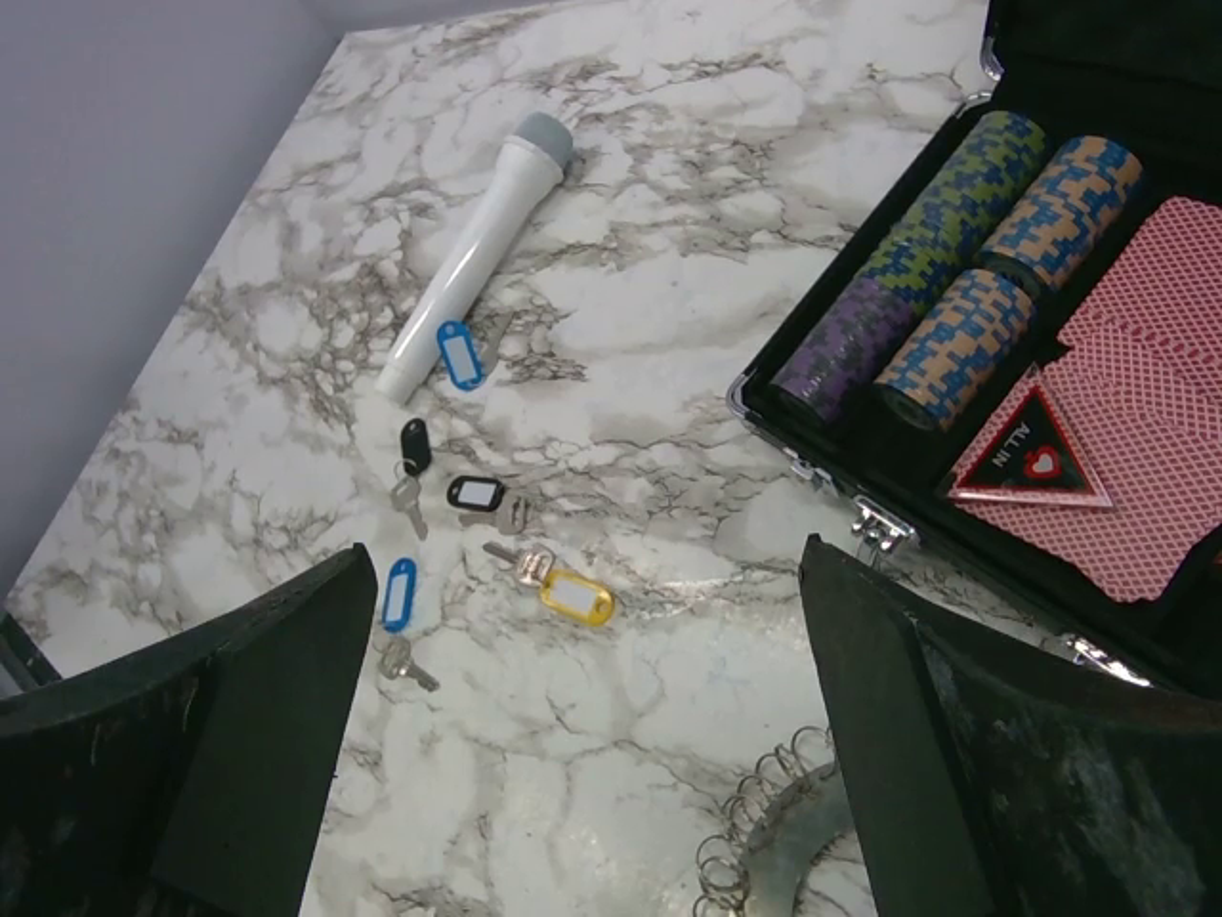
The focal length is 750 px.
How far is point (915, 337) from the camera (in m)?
0.333
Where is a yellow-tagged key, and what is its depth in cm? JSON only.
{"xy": [583, 600], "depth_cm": 41.5}
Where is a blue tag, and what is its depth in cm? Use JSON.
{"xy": [401, 587], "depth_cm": 48.0}
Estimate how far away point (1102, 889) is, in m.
0.062
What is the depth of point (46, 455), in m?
0.749
